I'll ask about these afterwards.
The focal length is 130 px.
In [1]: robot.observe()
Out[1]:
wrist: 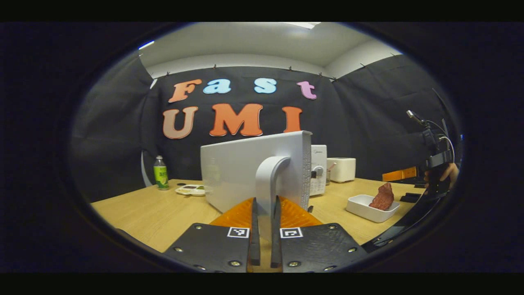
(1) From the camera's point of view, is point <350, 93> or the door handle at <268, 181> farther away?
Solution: point <350, 93>
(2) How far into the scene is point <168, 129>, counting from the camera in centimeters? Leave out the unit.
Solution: 81.3
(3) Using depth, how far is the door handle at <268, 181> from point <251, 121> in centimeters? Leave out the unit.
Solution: 82.5
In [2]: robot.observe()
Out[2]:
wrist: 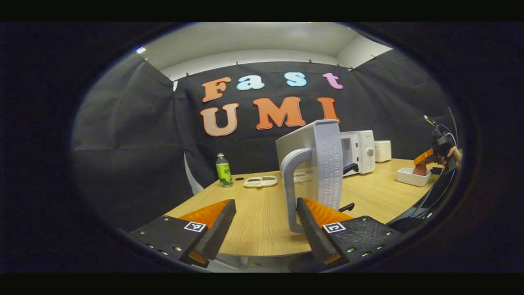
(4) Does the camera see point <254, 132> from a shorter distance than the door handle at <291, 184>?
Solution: no
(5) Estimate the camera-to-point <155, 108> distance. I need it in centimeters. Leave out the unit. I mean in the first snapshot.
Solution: 79.4
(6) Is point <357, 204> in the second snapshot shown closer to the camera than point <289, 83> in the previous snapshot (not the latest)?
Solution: yes
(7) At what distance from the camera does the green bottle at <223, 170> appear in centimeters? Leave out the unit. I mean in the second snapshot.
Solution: 58.8
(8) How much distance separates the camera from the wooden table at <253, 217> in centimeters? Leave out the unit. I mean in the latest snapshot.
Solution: 30.6
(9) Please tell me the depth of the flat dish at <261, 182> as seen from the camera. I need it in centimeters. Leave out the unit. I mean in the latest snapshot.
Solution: 63.7
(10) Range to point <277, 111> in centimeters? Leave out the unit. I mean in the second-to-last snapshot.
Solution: 89.0
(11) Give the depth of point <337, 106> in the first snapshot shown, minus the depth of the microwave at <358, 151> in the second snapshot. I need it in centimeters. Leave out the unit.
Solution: 38.2
